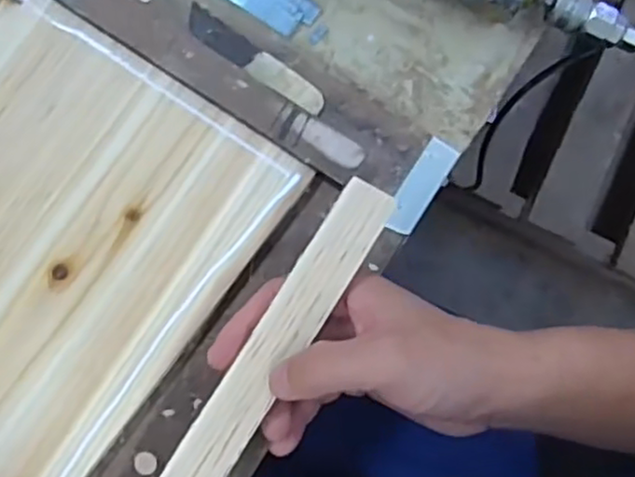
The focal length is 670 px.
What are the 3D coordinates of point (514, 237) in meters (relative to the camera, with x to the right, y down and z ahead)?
(0.318, -0.003, 1.086)

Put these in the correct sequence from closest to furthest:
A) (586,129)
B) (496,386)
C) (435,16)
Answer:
(496,386) → (435,16) → (586,129)

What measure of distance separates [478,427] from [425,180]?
14.6 centimetres

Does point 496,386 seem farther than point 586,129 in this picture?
No

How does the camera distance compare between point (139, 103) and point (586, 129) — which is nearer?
point (139, 103)

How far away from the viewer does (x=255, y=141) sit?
39.4 cm

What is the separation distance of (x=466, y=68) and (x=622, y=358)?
0.652 ft

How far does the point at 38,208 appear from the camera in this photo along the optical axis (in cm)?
38.6

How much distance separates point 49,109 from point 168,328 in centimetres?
14.6

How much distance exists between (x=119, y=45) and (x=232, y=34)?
0.068 m

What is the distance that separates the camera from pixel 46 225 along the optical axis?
15.14 inches

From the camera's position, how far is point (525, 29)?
0.430m

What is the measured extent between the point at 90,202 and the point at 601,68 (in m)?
0.888

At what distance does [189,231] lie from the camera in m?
0.388

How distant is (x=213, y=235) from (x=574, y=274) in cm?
83.1

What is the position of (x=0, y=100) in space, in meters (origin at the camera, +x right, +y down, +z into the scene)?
(-0.184, -0.081, 0.391)

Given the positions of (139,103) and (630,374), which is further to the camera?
(139,103)

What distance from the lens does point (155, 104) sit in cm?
39.6

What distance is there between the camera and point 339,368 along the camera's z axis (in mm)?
306

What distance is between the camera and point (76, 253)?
0.383 meters

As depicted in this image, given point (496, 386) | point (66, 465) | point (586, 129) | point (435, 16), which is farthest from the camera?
point (586, 129)

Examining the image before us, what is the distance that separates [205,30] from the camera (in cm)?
41.2

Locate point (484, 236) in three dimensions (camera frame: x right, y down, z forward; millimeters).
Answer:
(272, -5, 1095)
